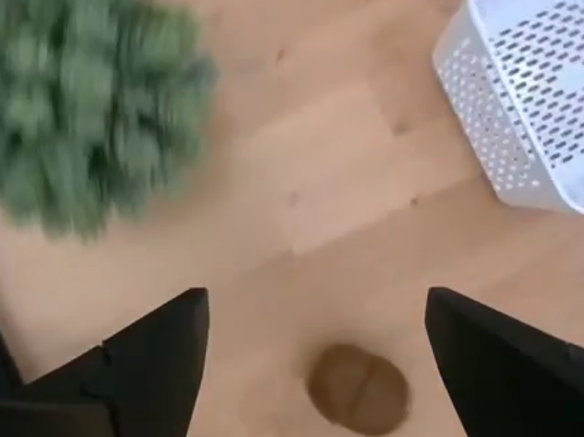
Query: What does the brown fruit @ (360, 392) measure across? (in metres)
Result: 0.073 m
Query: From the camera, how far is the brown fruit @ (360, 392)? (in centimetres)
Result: 30.7 cm
